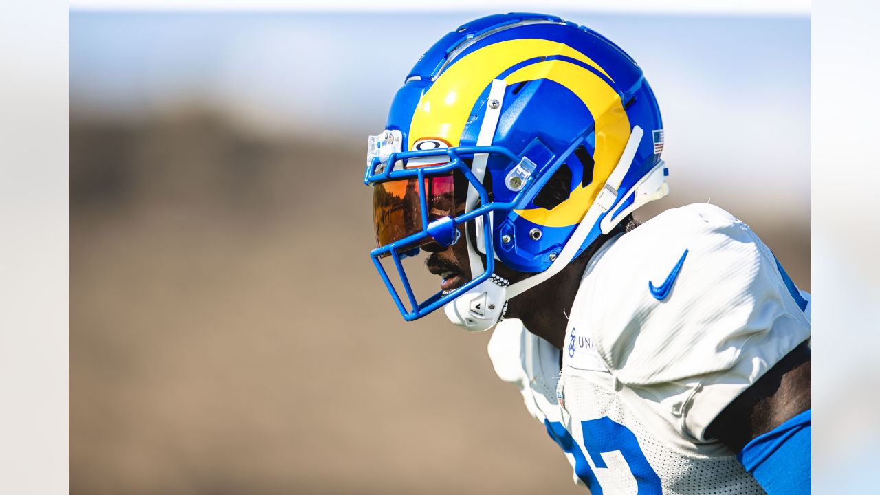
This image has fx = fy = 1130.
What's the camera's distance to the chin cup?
1.2 meters
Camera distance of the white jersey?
1.0 meters
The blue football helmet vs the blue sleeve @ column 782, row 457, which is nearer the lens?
The blue sleeve
